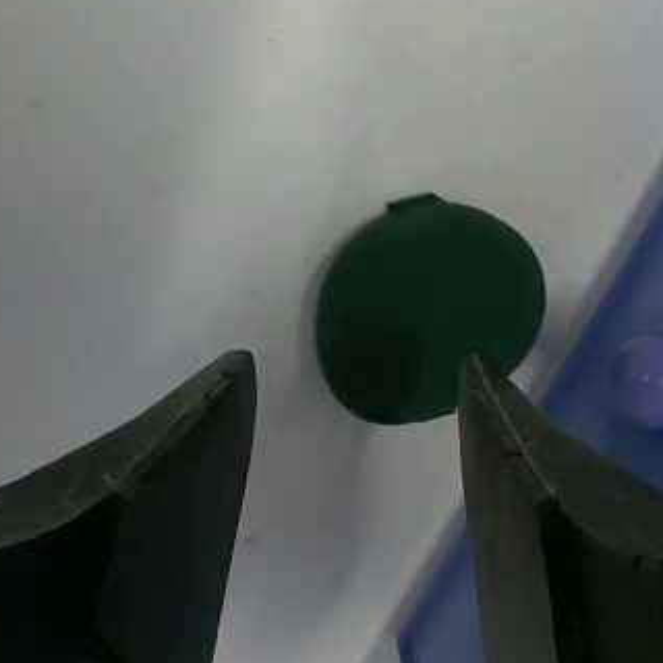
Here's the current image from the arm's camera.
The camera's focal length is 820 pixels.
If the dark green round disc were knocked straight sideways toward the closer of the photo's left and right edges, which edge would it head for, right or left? Right.
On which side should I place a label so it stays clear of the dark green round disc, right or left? Left.
